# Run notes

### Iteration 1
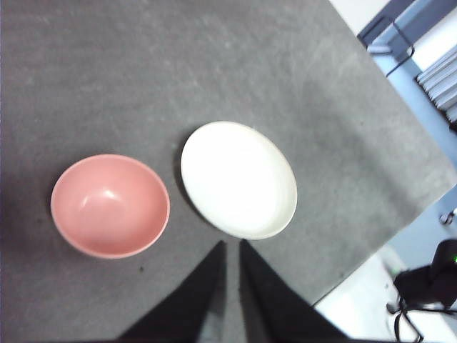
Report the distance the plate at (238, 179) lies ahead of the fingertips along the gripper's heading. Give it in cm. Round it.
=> 38 centimeters.

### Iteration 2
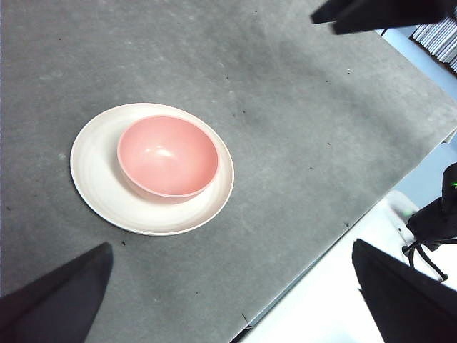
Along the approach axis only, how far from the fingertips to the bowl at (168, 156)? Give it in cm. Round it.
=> Around 32 centimeters forward.
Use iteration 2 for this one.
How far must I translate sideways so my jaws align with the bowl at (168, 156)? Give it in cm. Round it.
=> It comes to 9 centimeters left.
